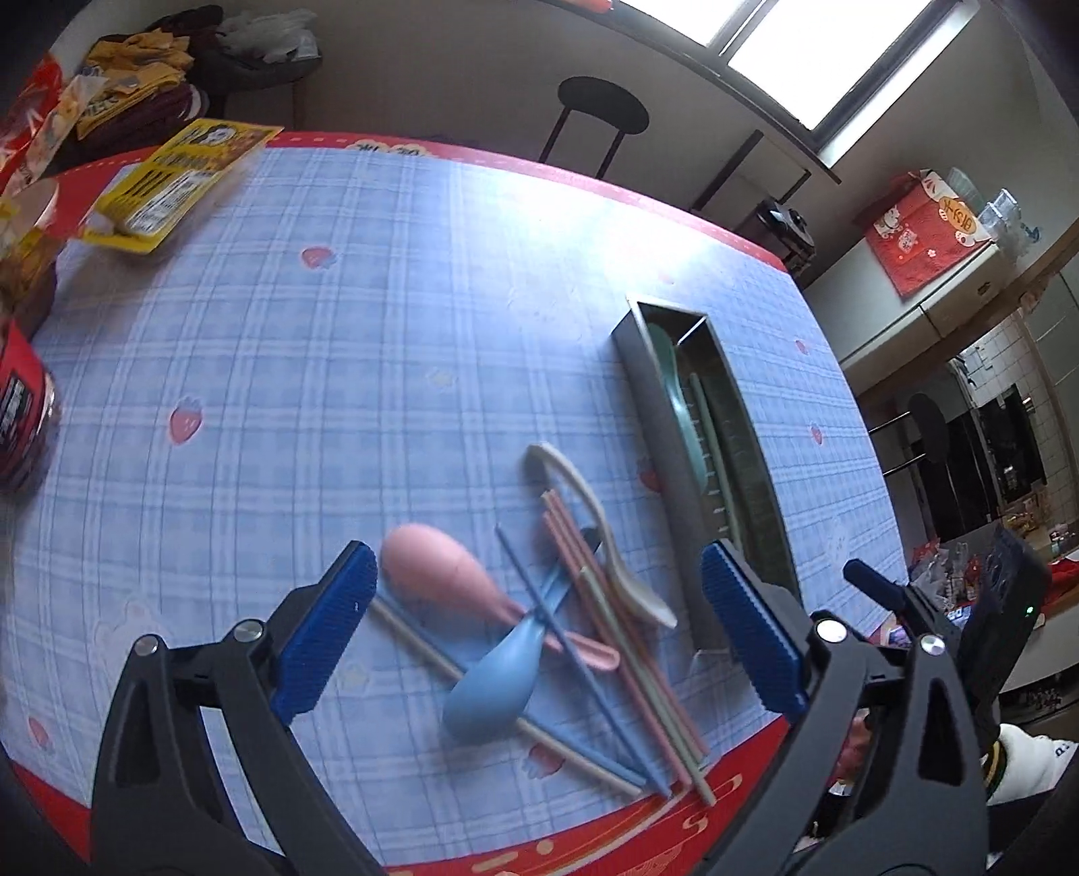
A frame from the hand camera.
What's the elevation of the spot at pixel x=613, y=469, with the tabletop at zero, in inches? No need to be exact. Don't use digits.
zero inches
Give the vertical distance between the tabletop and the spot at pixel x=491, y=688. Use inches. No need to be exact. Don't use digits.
one inch
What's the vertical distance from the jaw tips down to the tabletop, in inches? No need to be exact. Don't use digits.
four inches
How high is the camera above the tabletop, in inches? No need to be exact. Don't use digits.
nine inches
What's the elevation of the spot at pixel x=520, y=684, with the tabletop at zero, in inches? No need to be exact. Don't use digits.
one inch
